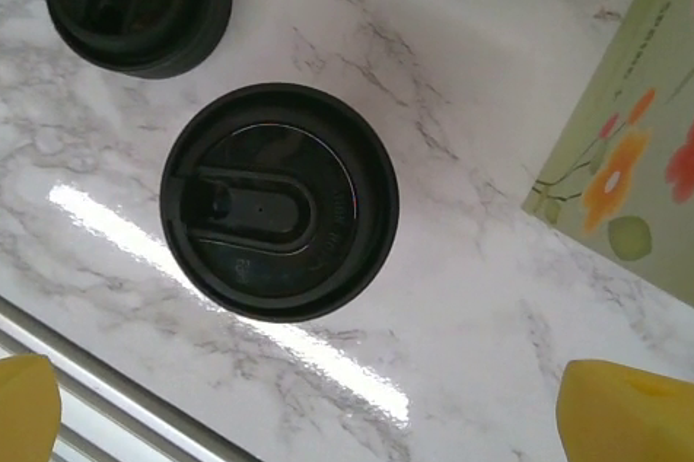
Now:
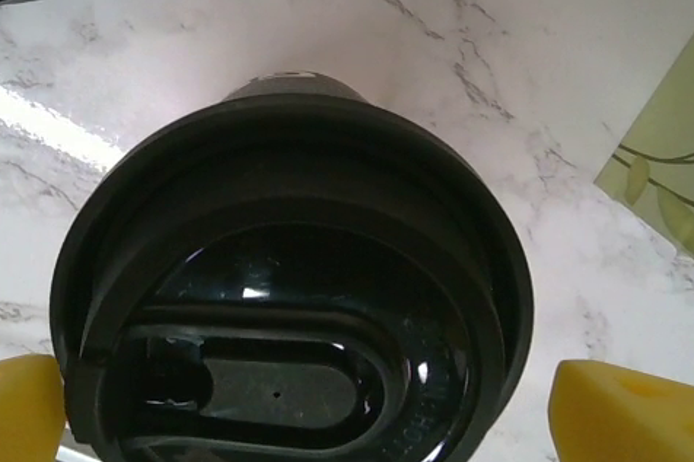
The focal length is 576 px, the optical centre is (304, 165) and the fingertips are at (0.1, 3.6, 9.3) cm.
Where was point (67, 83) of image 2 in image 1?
[175, 128]
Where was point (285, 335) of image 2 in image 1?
[267, 177]
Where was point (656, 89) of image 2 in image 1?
[556, 142]
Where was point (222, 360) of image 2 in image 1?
[237, 189]
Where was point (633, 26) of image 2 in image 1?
[534, 100]
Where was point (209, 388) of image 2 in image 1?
[230, 205]
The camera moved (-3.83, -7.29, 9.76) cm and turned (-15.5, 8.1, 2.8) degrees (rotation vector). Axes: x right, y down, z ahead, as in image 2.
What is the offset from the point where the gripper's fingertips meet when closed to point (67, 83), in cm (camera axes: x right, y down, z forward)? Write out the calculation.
In image 1: (175, 128)
Lens distortion: small
Corrected for the turn = (175, 128) rotated by (15.5, -8.1, -2.8) degrees = (70, -32)
Shift in y = -32 - 83 = -115 px
Pixels from centre = -32 - 165 = -197 px
Depth = (focal length * move down - pixels from centre * move ahead) / shift = (576 * (-7.29) - (-197) * 9.76) / (-115) = (-4199.04 - (-1922.72)) / (-115) = -2276.32 / (-115) = 19.8 cm
Right of the camera = (x - centre x) * depth / focal length = (67 - 304) * 19.8 / 576 = -8.1 cm
Down from the camera = (y - centre y) * depth / focal length = (83 - 165) * 19.8 / 576 = -2.8 cm
From the fingertips = (right, down, depth) - fingertips = (-8.1, -2.8, 19.8) - (0.1, 3.6, 9.3) = (-8.2, -6.4, 10.5) cm
Would the fingertips close on that exact spot? no
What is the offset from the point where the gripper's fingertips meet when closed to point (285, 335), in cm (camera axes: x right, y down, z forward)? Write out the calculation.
In image 1: (267, 177)
Lens distortion: small
Corrected for the turn = (267, 177) rotated by (15.5, -8.1, -2.8) degrees = (178, 21)
Shift in y = 21 - 335 = -314 px
Pixels from centre = 21 - 165 = -144 px
Depth = (focal length * move down - pixels from centre * move ahead) / shift = (576 * (-7.29) - (-144) * 9.76) / (-314) = (-4199.04 - (-1405.44)) / (-314) = -2793.6 / (-314) = 8.9 cm
Right of the camera = (x - centre x) * depth / focal length = (285 - 304) * 8.9 / 576 = -0.3 cm
Down from the camera = (y - centre y) * depth / focal length = (335 - 165) * 8.9 / 576 = 2.6 cm
From the fingertips = (right, down, depth) - fingertips = (-0.3, 2.6, 8.9) - (0.1, 3.6, 9.3) = (-0.4, -1.0, -0.4) cm
Would the fingertips close on that exact spot? maybe
